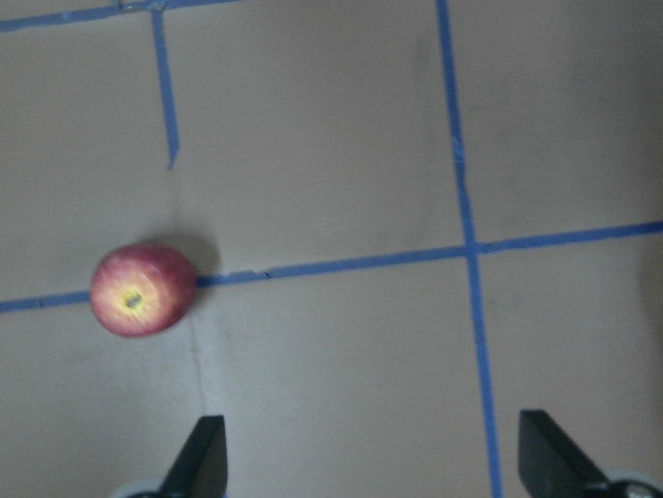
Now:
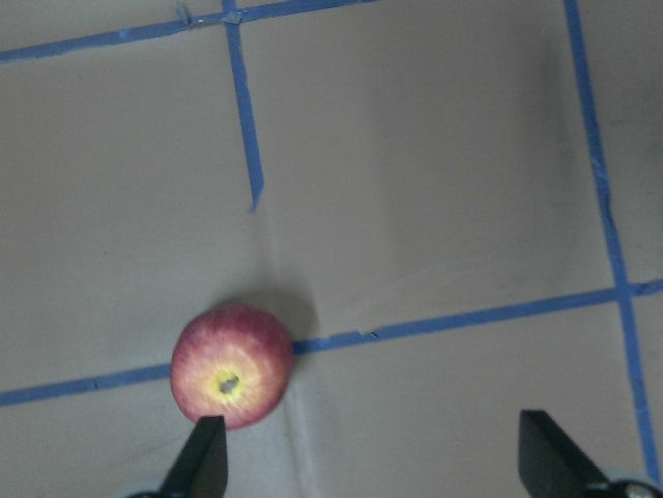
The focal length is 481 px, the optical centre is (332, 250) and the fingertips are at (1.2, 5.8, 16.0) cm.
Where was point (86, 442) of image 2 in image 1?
[33, 349]
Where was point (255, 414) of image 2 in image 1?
[153, 325]
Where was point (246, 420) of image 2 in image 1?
[146, 330]
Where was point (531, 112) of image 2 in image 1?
[404, 96]
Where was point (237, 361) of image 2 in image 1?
[139, 283]
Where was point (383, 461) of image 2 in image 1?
[268, 375]
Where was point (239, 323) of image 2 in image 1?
[143, 253]
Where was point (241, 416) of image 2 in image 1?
[143, 326]
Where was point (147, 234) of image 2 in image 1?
[82, 184]
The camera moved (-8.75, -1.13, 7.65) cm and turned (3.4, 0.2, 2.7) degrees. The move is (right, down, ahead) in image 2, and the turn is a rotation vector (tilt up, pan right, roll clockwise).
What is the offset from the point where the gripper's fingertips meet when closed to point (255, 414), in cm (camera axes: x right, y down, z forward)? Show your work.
Same point in image 1: (153, 325)
Lens distortion: small
Corrected for the turn = (153, 325) rotated by (-3.4, -0.2, -2.7) degrees = (153, 363)
Disparity in x = 153 - 255 = -102 px
Pixels from centre = 153 - 332 = -179 px
Depth = (focal length · move right - pixels from centre · move ahead) / disparity = (481 · (-8.75) - (-179) · 7.65) / (-102) = (-4208.75 - (-1369.35)) / (-102) = -2839.4 / (-102) = 27.8 cm
Right of the camera = (x - centre x) · depth / focal length = (255 - 332) · 27.8 / 481 = -4.5 cm
Down from the camera = (y - centre y) · depth / focal length = (414 - 250) · 27.8 / 481 = 9.5 cm
From the fingertips = (right, down, depth) - fingertips = (-4.5, 9.5, 27.8) - (1.2, 5.8, 16.0) = (-5.7, 3.7, 11.8) cm
If I closed now, would that point be between the fingertips? no
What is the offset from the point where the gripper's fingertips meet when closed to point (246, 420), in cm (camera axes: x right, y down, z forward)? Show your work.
Same point in image 1: (146, 330)
Lens distortion: small
Corrected for the turn = (146, 330) rotated by (-3.4, -0.2, -2.7) degrees = (146, 369)
Disparity in x = 146 - 246 = -100 px
Pixels from centre = 146 - 332 = -186 px
Depth = (focal length · move right - pixels from centre · move ahead) / disparity = (481 · (-8.75) - (-186) · 7.65) / (-100) = (-4208.75 - (-1422.9)) / (-100) = -2785.85 / (-100) = 27.9 cm
Right of the camera = (x - centre x) · depth / focal length = (246 - 332) · 27.9 / 481 = -5.0 cm
Down from the camera = (y - centre y) · depth / focal length = (420 - 250) · 27.9 / 481 = 9.9 cm
From the fingertips = (right, down, depth) - fingertips = (-5.0, 9.9, 27.9) - (1.2, 5.8, 16.0) = (-6.2, 4.1, 11.9) cm
If I closed now, would that point be between the fingertips? no
